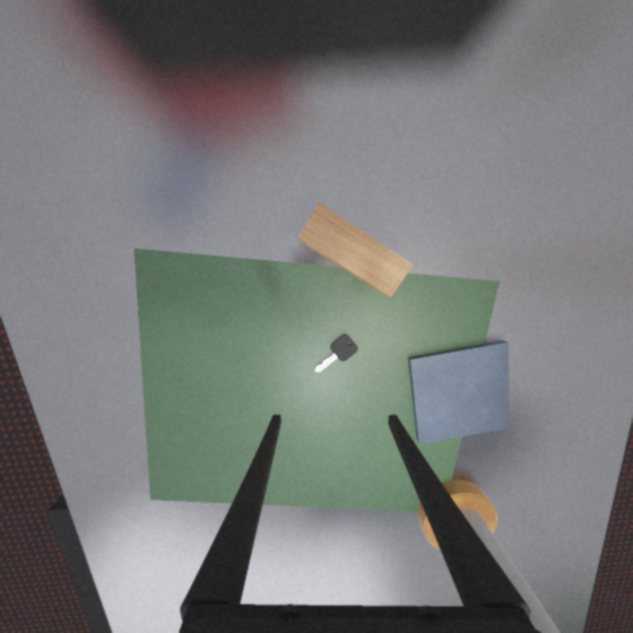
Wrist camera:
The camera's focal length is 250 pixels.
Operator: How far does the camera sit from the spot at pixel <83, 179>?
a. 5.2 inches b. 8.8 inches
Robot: b
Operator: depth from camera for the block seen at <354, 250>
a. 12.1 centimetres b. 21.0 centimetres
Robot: b
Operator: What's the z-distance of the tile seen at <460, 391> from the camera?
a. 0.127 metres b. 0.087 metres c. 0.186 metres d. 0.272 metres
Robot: d
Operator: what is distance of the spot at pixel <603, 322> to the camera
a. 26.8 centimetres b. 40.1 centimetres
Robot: a
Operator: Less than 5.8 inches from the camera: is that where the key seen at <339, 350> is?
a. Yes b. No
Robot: b
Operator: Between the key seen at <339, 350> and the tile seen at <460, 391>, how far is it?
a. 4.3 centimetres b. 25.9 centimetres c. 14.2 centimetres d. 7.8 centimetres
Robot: c
